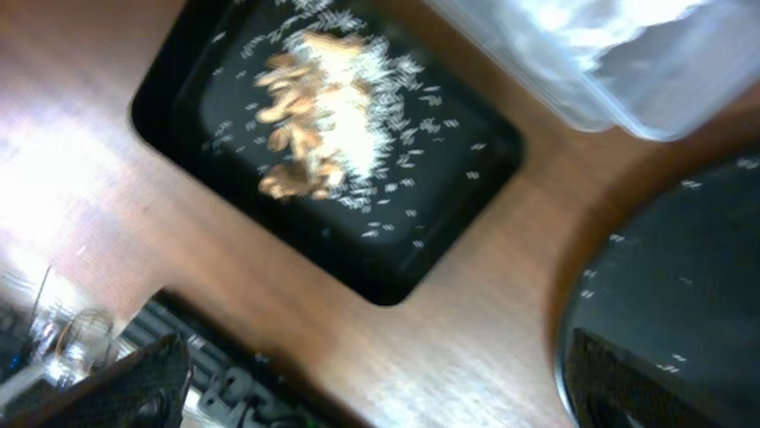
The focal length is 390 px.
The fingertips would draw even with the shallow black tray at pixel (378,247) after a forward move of 23.9 cm.
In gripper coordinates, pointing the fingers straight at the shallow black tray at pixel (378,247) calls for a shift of 0.3 cm left and 11.3 cm down.
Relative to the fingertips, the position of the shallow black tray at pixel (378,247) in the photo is higher.
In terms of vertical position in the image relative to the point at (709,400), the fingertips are further up.
